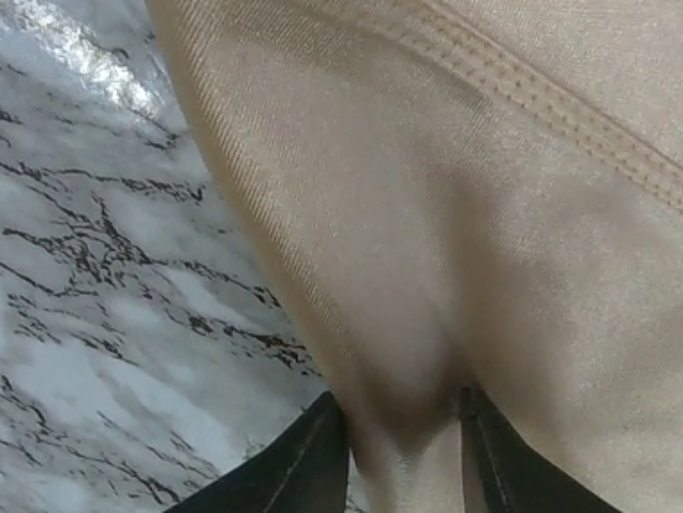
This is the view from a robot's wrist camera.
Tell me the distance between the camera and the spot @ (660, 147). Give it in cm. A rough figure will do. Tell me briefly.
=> The spot @ (660, 147) sits about 12cm away.
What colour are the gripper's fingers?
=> Black
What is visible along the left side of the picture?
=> It is a glossy surface with a marble-like pattern of dark veins.
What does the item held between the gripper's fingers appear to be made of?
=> Smooth, stretchy fabric
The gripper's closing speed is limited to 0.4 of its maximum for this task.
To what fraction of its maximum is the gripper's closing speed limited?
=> The gripper's closing speed is limited to 0.4 of its maximum.
